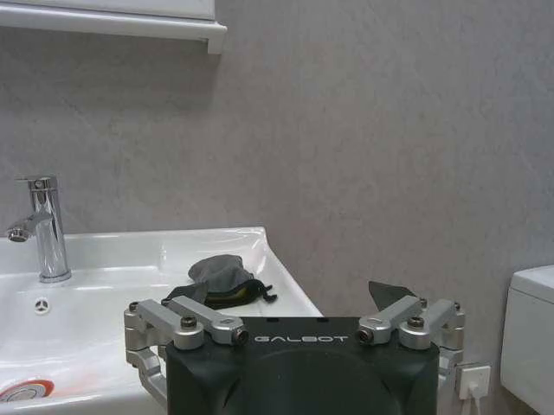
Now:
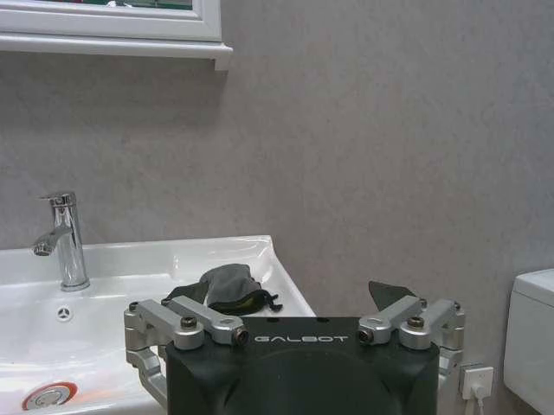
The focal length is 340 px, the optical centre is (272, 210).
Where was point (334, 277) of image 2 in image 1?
[329, 272]
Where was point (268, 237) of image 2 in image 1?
[262, 229]
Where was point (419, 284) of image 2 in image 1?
[415, 280]
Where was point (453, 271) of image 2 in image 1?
[450, 267]
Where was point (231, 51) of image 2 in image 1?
[225, 30]
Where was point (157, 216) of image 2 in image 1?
[145, 205]
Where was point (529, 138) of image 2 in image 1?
[527, 132]
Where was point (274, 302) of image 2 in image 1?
[268, 292]
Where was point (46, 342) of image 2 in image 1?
[21, 337]
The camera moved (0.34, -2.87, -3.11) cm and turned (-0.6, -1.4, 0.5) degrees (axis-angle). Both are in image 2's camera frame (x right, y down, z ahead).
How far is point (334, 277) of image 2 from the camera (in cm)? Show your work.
In image 1: (329, 272)
Lens distortion: small
With the camera's turn undone = (329, 272) rotated by (0.6, 1.4, -0.5) degrees = (338, 268)
Parallax in y = 268 − 277 = -9 px, too small to triangulate
Depth ≈ 84.4 cm
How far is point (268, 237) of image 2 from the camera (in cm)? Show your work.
In image 1: (262, 229)
Lens distortion: small
With the camera's turn undone = (262, 229) rotated by (0.6, 1.4, -0.5) degrees = (270, 225)
Parallax in y = 225 − 237 = -12 px
Pixels from centre = 225 − 210 = 15 px
Depth = (focal length × move down − pixels from centre × move ahead) ÷ parallax = (340 × (-2.87) − 15 × (-3.11)) ÷ (-12) = (-975.8 − (-46.65)) ÷ (-12) = -929.15 ÷ (-12) = 77.4 cm
